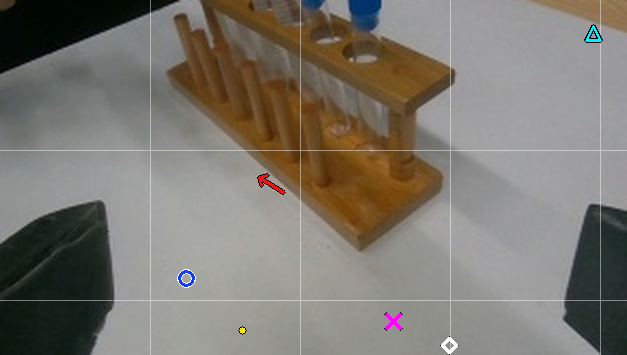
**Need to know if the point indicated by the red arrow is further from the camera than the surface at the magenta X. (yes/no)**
Yes

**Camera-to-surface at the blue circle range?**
262 millimetres

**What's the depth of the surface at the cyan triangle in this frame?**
386 millimetres

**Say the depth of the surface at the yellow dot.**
236 millimetres

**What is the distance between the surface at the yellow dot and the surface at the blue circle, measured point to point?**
49 millimetres

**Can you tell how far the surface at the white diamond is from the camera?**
220 millimetres

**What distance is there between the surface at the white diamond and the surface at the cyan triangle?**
301 millimetres

